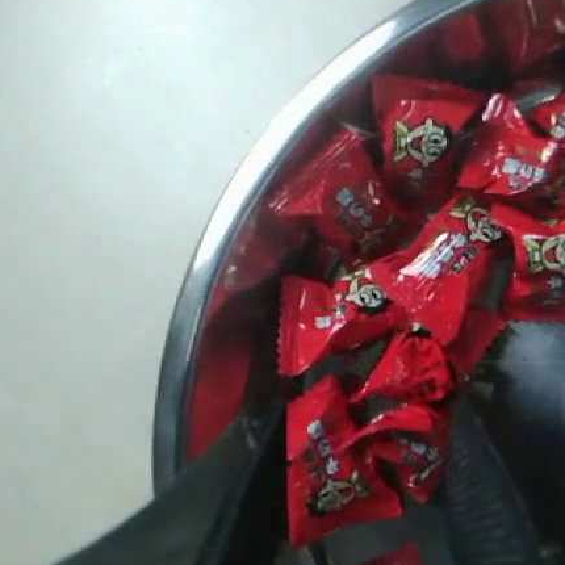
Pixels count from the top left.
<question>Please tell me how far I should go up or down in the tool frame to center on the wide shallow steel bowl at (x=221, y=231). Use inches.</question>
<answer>0.9 inches up.</answer>
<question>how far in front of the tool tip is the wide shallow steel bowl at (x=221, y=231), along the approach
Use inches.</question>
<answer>2.3 inches.</answer>
